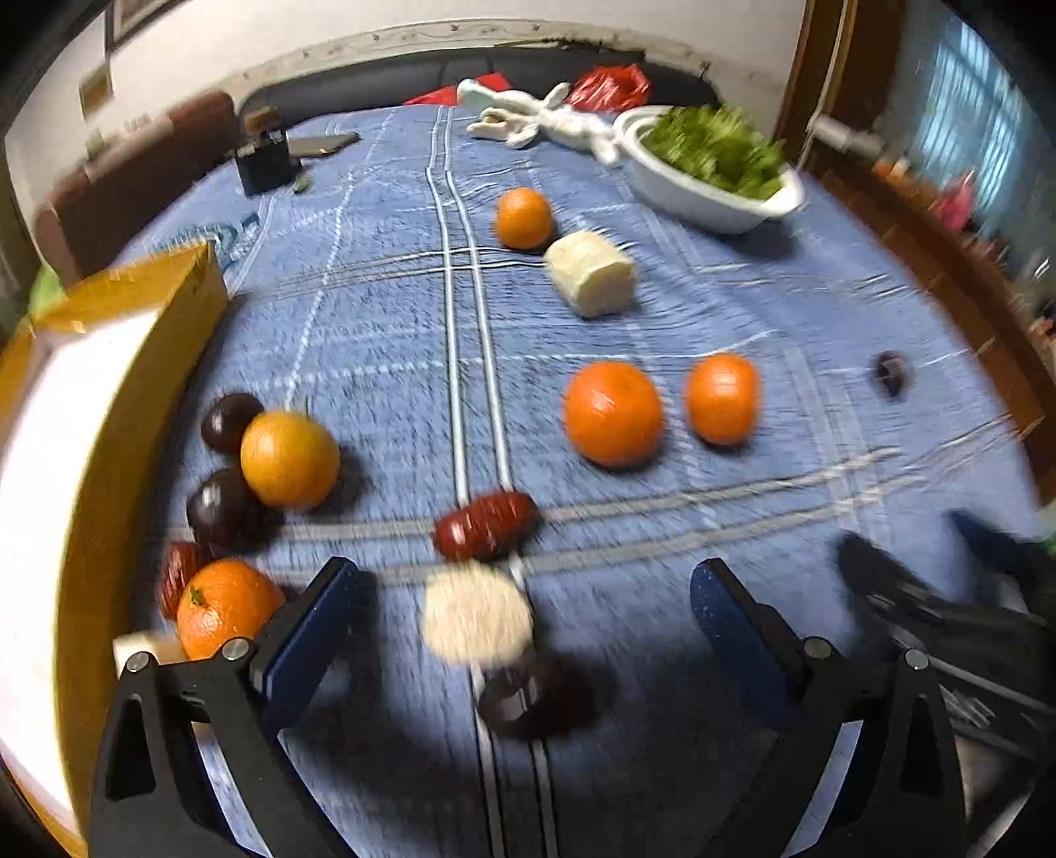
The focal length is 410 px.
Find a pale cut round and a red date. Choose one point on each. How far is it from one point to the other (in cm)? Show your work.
Pale cut round: pixel (477, 618), depth: about 9.6 cm
Red date: pixel (486, 525), depth: about 11.0 cm
Gap across the image: about 2.1 cm
Depth gap = 11.0 - 9.6 = 1.4 cm
Total distance = sqrt(gap across the image^2 + depth gap^2) = sqrt(2.1^2 + 1.4^2) = 2.5 cm
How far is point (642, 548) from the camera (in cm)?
12.4
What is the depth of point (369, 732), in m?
0.09
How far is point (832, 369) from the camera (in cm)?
18.2
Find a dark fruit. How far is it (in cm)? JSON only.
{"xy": [532, 693], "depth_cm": 8.3}
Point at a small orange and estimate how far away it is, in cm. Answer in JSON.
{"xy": [225, 608], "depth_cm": 7.7}
